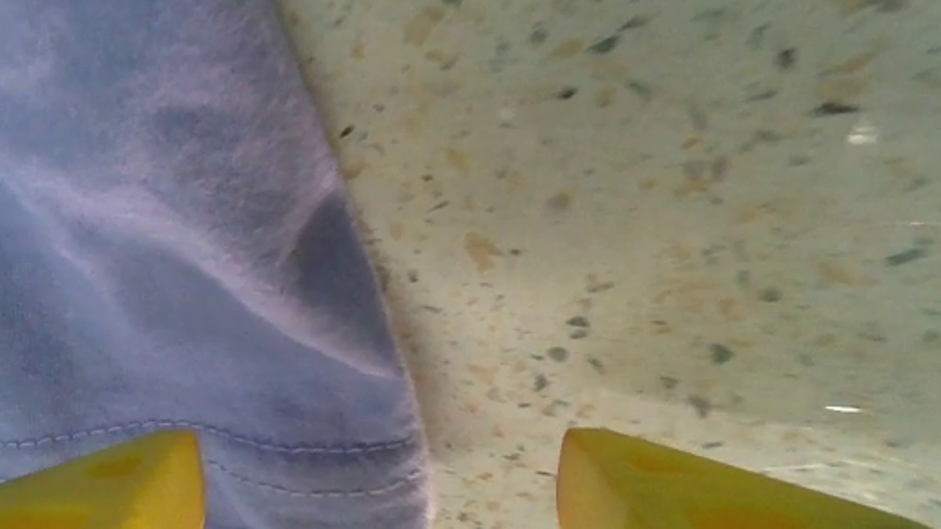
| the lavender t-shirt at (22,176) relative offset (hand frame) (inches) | left by 2, up by 1, forward by 1 |
